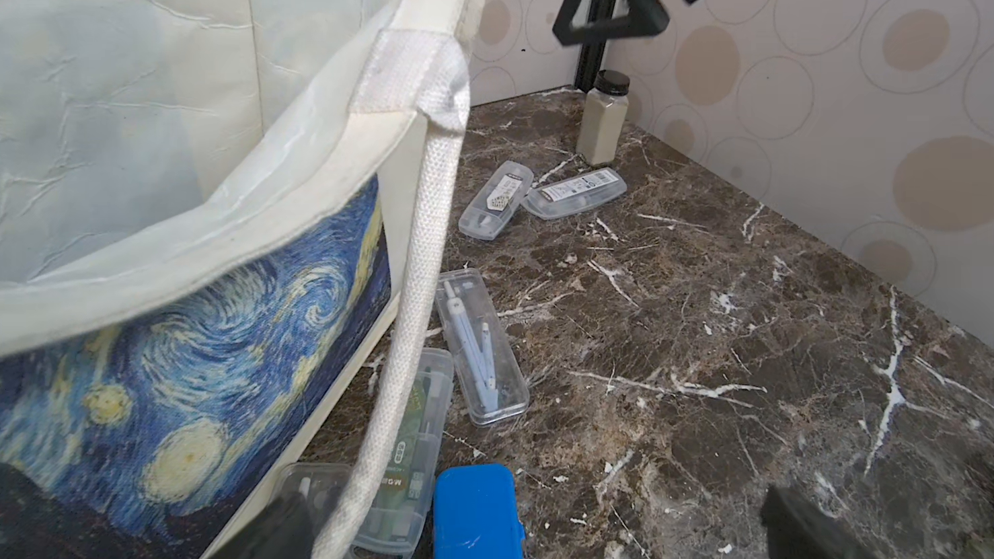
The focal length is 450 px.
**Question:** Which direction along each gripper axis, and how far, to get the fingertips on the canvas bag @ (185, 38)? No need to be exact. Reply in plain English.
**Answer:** 19 cm to the left, 8 cm up and 20 cm forward, relative to the hand.

